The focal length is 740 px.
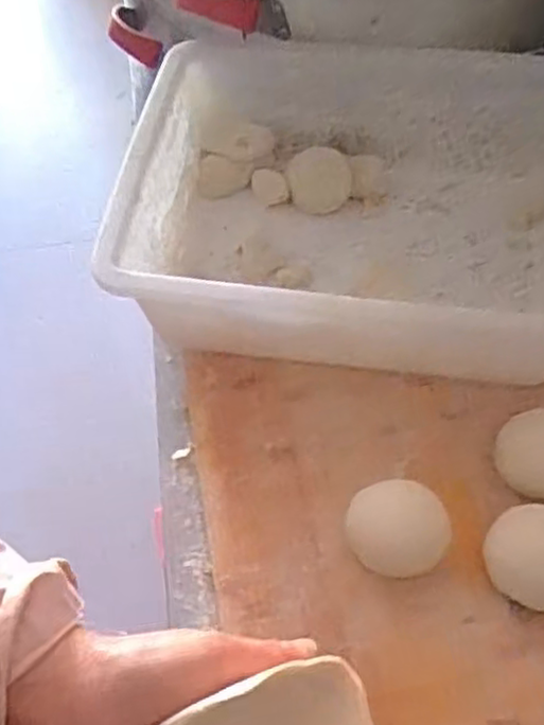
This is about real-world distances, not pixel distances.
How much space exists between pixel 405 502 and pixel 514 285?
276 millimetres

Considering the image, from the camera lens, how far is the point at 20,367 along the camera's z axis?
2098 millimetres

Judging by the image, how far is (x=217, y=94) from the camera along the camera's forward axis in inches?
30.37

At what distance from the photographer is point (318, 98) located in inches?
30.22

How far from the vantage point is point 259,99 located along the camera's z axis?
77.1 cm

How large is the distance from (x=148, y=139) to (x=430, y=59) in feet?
0.94

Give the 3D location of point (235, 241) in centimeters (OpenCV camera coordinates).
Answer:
(-3.8, -12.3, 76.5)

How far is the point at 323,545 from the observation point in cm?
58.8

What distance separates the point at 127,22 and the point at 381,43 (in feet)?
1.13

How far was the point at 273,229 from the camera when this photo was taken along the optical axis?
0.77m

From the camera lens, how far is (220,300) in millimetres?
583

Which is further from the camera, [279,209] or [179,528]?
[279,209]

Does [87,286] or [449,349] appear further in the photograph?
[87,286]

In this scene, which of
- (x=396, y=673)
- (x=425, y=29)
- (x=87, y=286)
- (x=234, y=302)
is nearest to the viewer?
(x=396, y=673)

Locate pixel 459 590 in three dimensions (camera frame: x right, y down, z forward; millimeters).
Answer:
(142, 175, 561)

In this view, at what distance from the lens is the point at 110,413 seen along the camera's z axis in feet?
6.98

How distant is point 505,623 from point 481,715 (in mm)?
69

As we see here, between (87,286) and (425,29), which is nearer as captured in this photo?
(425,29)

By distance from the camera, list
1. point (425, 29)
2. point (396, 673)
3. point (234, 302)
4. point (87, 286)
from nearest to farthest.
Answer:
point (396, 673) → point (234, 302) → point (425, 29) → point (87, 286)

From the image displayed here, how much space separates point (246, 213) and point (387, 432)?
29.1 cm

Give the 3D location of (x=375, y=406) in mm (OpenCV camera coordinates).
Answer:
(89, 40, 644)

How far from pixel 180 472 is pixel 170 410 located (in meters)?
0.06

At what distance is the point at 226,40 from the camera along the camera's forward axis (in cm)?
75.1
